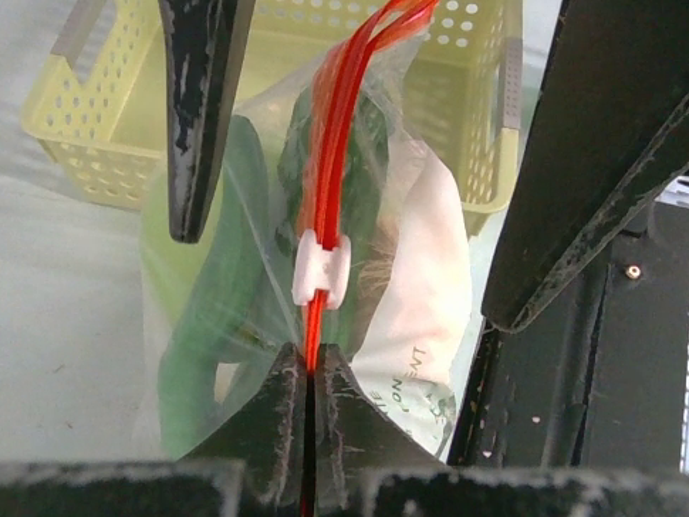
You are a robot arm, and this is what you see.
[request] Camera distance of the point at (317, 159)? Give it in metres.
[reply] 0.133 m
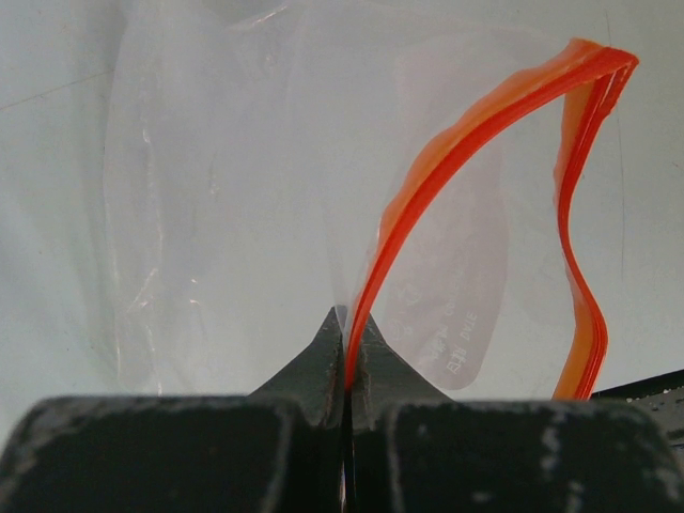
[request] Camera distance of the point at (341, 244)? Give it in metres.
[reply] 0.316 m
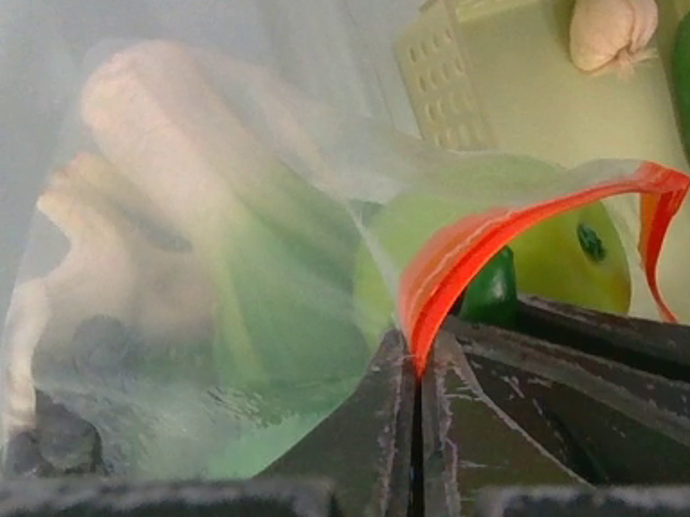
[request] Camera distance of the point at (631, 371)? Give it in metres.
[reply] 0.149 m
